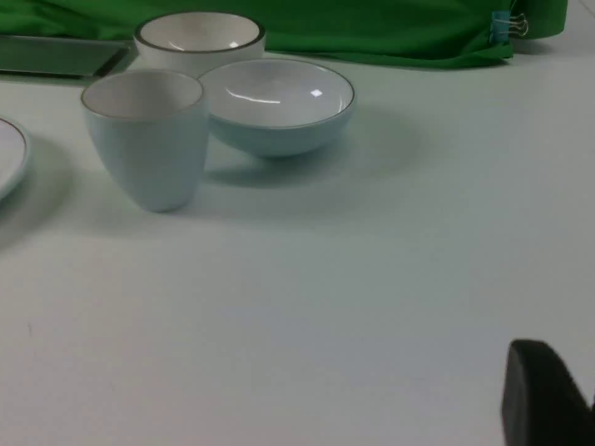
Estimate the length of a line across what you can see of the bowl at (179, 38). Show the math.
Real size ~ 11.1 cm
Edge pixels: (136, 44), (264, 44)
Size in pixels = 264 - 136 = 128 px
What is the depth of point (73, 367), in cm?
28.4
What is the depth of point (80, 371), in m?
0.282
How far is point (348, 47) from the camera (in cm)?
63.3
